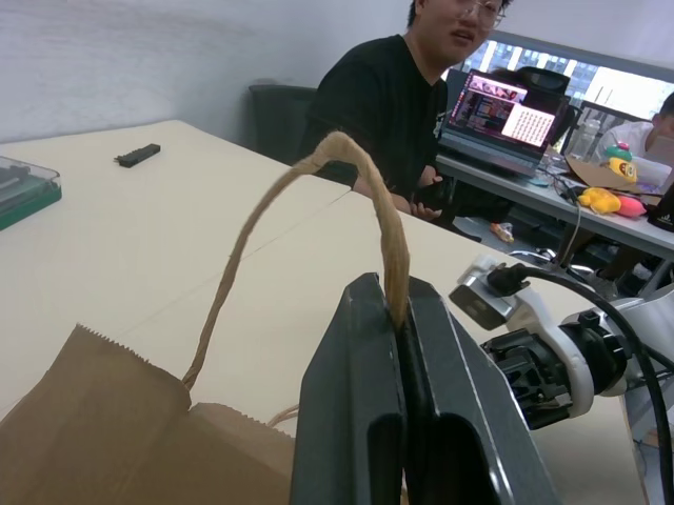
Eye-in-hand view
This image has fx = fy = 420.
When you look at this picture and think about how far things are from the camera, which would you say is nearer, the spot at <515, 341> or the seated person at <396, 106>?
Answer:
The spot at <515, 341>.
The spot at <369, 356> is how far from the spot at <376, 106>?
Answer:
~89.0 centimetres.
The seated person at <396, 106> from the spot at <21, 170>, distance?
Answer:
~68.8 centimetres.
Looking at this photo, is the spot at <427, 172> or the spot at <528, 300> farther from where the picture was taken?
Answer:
The spot at <427, 172>.
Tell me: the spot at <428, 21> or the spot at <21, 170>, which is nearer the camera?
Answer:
The spot at <21, 170>.
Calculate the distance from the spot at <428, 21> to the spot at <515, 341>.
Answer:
~82.0 centimetres.
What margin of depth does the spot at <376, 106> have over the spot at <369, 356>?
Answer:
~82.1 centimetres.
